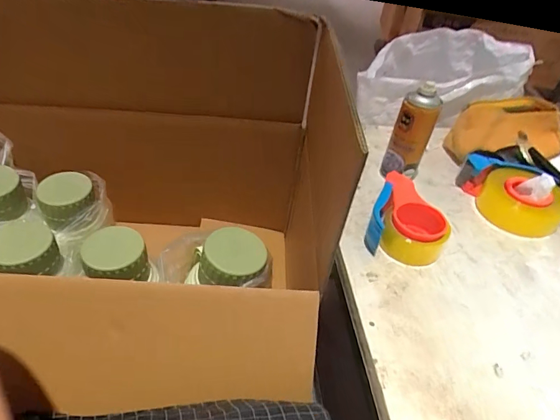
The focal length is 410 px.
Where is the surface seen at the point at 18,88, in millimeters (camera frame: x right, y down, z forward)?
(-536, -249, 807)

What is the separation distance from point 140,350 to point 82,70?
17.44 inches

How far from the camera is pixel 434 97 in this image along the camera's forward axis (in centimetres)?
70.5

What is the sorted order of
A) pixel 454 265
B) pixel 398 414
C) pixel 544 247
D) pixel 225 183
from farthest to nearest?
pixel 225 183, pixel 544 247, pixel 454 265, pixel 398 414

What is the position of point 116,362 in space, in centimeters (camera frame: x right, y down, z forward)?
(-20.8, 19.4, 50.9)

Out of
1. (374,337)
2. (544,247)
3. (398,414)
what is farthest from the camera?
(544,247)

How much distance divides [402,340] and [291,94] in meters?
0.687

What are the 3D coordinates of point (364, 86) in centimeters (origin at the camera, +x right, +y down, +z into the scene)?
(17.3, -25.7, 88.1)

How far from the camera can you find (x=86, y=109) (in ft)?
2.644

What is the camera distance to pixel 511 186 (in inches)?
29.52

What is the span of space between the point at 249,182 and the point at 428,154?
41.7cm

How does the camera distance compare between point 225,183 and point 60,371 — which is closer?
point 60,371

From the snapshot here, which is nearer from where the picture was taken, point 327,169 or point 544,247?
point 544,247

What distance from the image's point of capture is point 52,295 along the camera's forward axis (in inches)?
19.45

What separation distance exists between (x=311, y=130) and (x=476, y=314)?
41.5 cm

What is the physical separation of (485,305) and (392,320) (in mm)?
140

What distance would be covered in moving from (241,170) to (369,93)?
0.335 m

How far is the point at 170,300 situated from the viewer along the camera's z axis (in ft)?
1.655

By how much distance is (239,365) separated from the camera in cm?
52.6

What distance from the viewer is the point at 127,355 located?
0.511m

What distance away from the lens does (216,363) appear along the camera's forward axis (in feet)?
1.716

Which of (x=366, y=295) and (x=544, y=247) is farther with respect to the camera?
(x=544, y=247)

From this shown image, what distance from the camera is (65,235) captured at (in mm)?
681
